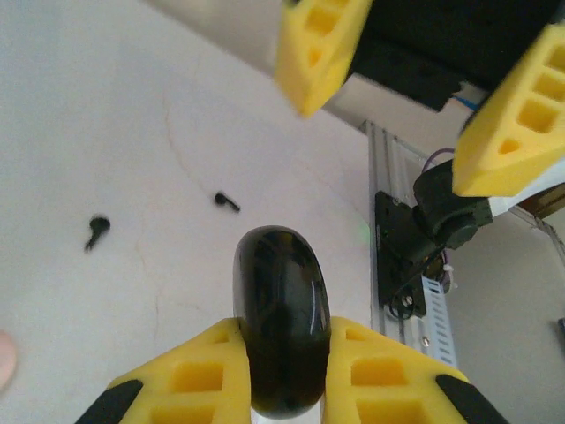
* **pixel <253, 39> vs the charging case seen at <281, 318> depth delta (millimetres):** 552
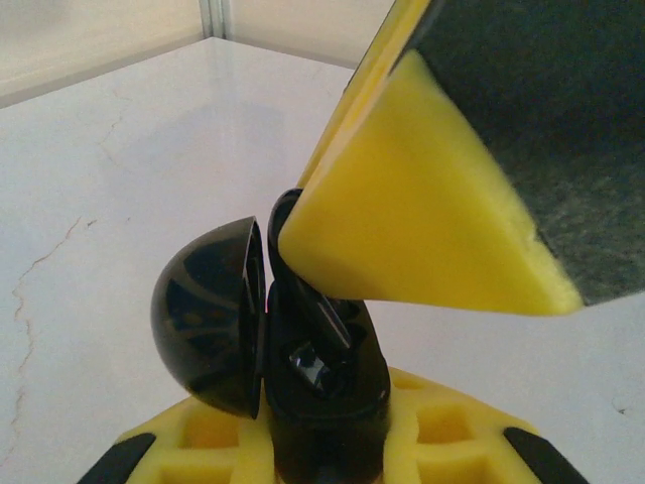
* **the domed lid seen at <208, 313> vs pixel <537, 122> depth delta (millimetres):** 21
